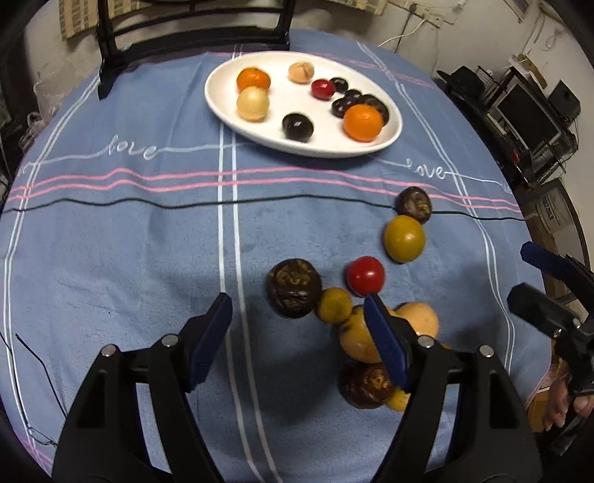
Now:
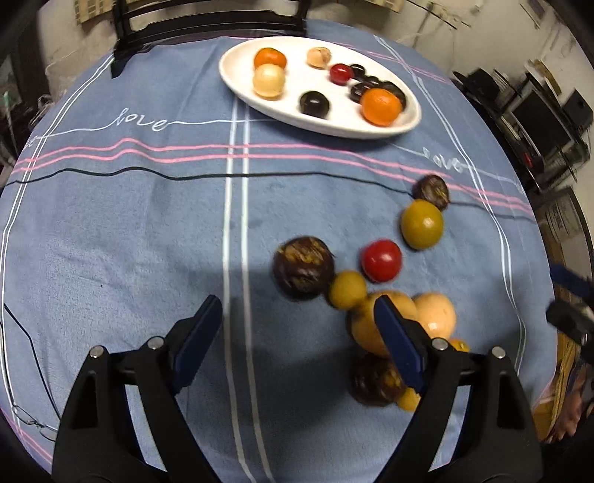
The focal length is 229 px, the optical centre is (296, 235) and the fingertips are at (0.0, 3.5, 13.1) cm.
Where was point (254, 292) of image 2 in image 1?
[250, 312]
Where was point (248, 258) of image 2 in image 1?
[243, 281]
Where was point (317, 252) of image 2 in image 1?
[305, 274]
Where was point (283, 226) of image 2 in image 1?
[273, 249]
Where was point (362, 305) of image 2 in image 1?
[349, 319]
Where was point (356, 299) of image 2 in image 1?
[343, 313]
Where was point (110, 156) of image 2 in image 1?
[104, 186]
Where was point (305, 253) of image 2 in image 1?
[295, 276]
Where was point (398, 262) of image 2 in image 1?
[381, 277]
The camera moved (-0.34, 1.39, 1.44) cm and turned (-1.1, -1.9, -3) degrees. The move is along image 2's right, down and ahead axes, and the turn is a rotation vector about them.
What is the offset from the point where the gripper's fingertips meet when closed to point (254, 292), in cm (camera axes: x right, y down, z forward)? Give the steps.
Same point in image 1: (250, 312)
Lens distortion: too large to triangulate
Estimated depth ~ 14.5 cm
Right of the camera = (x - centre x) * depth / focal length = (254 - 296) * 14.5 / 229 = -2.7 cm
Down from the camera = (y - centre y) * depth / focal length = (292 - 235) * 14.5 / 229 = 3.6 cm
Offset = (right, down, depth) - fingertips = (-2.7, 3.6, 14.5) - (0.0, 3.5, 13.1) = (-2.7, 0.1, 1.4) cm
Would the fingertips close on that exact spot? maybe
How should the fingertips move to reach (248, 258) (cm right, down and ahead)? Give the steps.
Same point in image 1: (243, 281)
Lens distortion: small
Corrected for the turn = (243, 281) rotated by (1.1, 1.9, 3) degrees = (249, 274)
Disparity in y = 274 - 258 = 16 px
Pixels from centre = 274 - 235 = 39 px
Depth = (focal length * move down - pixels from centre * move ahead) / disparity = (229 * 1.39 - 39 * 1.44) / 16 = (318.31 - 56.16) / 16 = 262.15 / 16 = 16.4 cm
Right of the camera = (x - centre x) * depth / focal length = (248 - 296) * 16.4 / 229 = -3.4 cm
Down from the camera = (y - centre y) * depth / focal length = (258 - 235) * 16.4 / 229 = 1.6 cm
Offset = (right, down, depth) - fingertips = (-3.4, 1.6, 16.4) - (0.0, 3.5, 13.1) = (-3.4, -1.9, 3.3) cm
Would the fingertips close on that exact spot? no
